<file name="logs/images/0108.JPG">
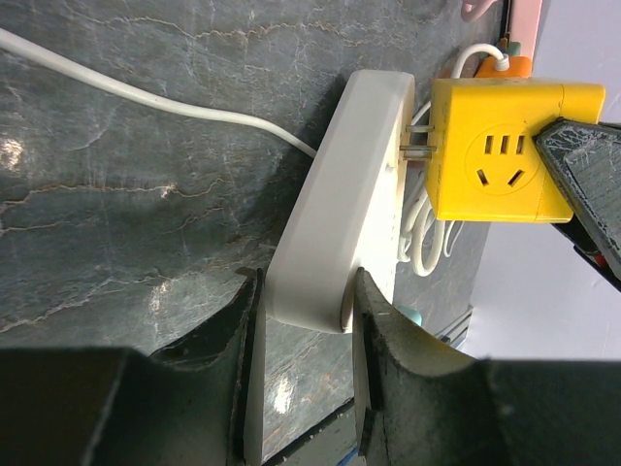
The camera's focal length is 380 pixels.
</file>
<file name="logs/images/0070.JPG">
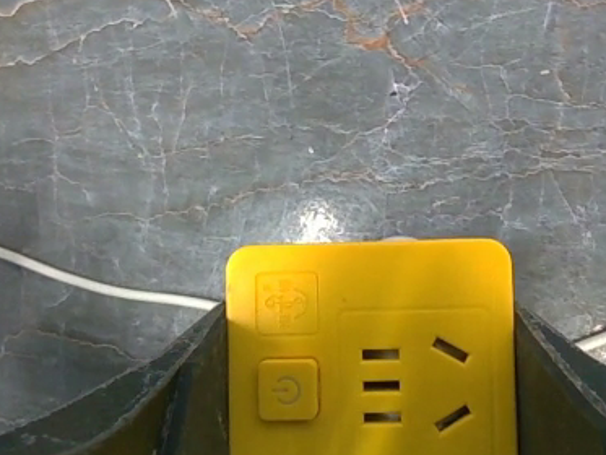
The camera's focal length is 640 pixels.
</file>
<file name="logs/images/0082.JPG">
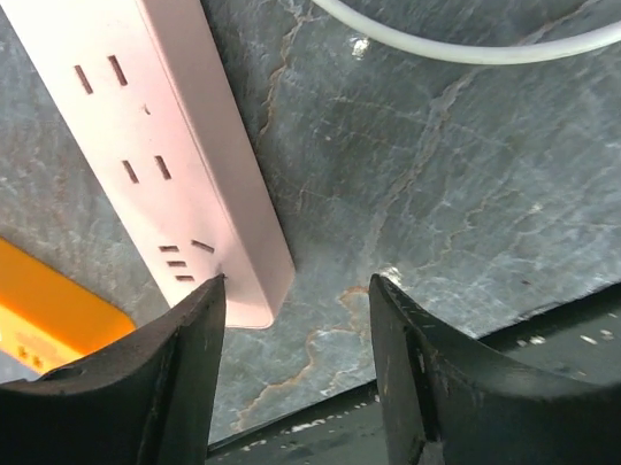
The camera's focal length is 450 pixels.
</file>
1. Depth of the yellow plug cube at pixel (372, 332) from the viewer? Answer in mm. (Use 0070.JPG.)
127 mm.
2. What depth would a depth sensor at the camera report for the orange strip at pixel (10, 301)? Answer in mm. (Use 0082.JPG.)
219 mm.
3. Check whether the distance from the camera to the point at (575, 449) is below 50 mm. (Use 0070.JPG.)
No.
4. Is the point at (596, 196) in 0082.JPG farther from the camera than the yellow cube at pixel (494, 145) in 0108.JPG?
No.
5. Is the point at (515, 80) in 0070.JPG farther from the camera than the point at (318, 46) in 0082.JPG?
Yes.
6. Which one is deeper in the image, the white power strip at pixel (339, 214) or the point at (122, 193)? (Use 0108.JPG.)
The white power strip at pixel (339, 214).
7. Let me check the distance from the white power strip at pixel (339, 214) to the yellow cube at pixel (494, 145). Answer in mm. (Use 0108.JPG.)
73 mm.
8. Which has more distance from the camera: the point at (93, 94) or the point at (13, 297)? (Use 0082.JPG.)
The point at (13, 297).
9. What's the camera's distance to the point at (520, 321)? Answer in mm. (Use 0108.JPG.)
735 mm.
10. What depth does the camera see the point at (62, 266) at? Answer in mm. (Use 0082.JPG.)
234 mm.
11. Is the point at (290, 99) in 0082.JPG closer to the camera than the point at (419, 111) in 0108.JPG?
Yes.
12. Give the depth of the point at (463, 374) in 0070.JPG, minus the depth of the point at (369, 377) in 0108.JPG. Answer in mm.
22 mm.
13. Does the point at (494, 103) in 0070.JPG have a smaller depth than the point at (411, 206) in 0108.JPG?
Yes.
